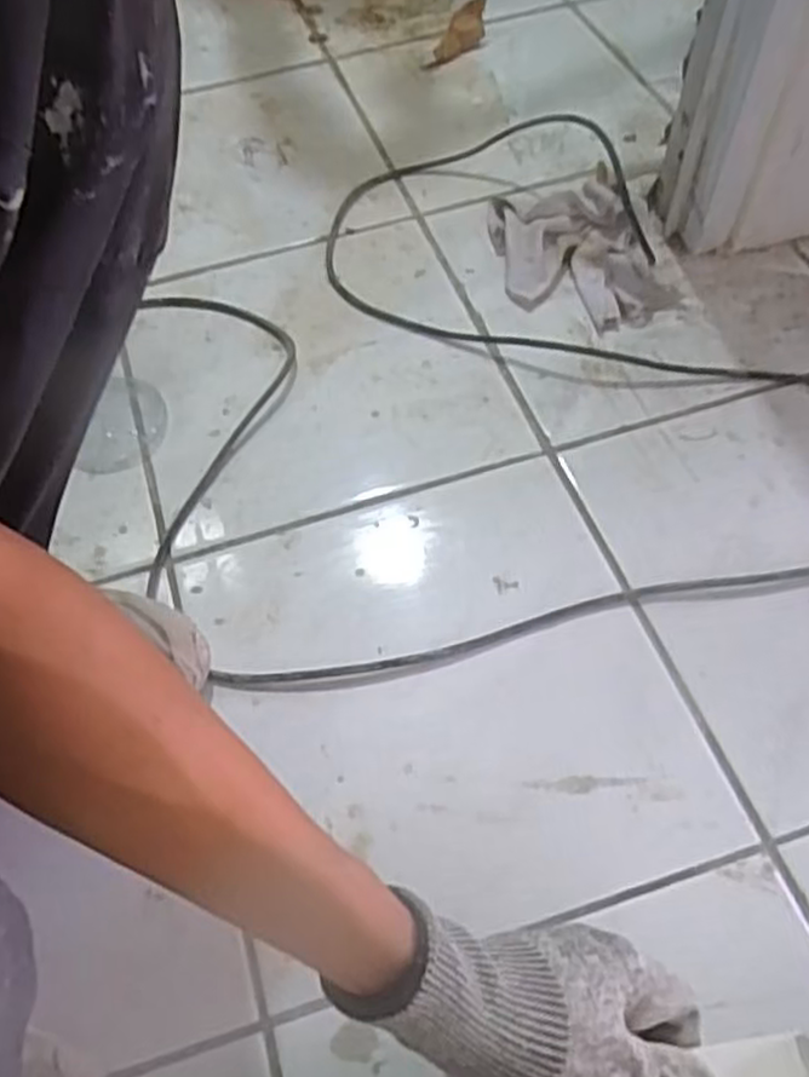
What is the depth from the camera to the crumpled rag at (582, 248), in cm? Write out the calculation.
Edge pixels: (598, 163), (650, 319)
Real size across the view ≈ 14.5 cm
Apparent size = √((650 − 598)² + (319 − 163)²) = 164 px
Focal length ≈ 880 px
Distance from the camera = focal length × real size / apparent size = 880 × 14.5 / 164 = 77.8 cm
